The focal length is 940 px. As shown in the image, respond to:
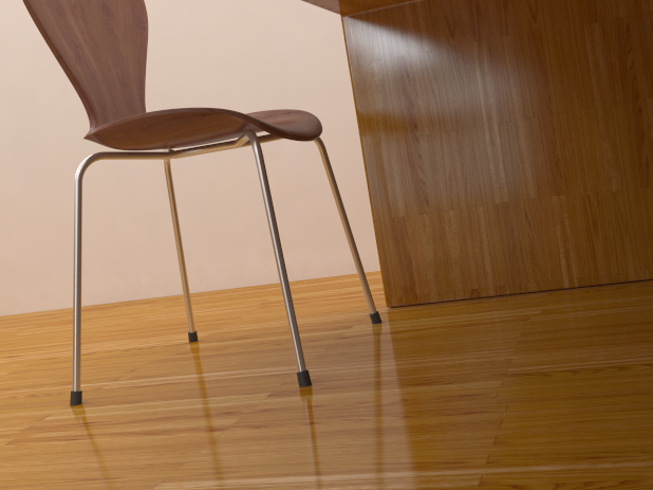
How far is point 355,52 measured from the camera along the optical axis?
5.71 feet

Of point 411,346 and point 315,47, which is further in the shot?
point 315,47

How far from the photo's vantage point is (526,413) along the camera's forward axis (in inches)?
39.1

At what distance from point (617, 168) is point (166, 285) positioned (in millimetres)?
1350

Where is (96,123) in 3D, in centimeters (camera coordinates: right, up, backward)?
(-36, 19, -144)

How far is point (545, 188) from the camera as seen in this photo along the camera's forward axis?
1.68 m

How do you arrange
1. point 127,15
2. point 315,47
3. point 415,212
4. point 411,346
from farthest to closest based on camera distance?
point 315,47 → point 415,212 → point 127,15 → point 411,346

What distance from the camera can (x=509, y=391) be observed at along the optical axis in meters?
1.09

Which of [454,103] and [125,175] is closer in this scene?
[454,103]

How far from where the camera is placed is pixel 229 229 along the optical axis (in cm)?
249

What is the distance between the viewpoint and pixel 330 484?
0.87m

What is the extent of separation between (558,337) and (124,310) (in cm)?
137

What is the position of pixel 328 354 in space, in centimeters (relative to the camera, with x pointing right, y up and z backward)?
(0, -17, -146)

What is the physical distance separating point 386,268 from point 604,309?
0.45m

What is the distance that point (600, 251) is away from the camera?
1.66 metres

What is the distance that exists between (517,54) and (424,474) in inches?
39.4

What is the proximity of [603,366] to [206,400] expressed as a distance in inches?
20.4

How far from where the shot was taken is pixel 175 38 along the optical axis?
2467 mm

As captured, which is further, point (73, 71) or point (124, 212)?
point (124, 212)

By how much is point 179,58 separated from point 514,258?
1.18 m

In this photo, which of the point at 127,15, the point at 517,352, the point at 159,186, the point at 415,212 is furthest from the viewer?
the point at 159,186

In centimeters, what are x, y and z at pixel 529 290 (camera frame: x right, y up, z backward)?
(37, -8, -171)

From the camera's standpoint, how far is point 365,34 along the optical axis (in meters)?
1.73
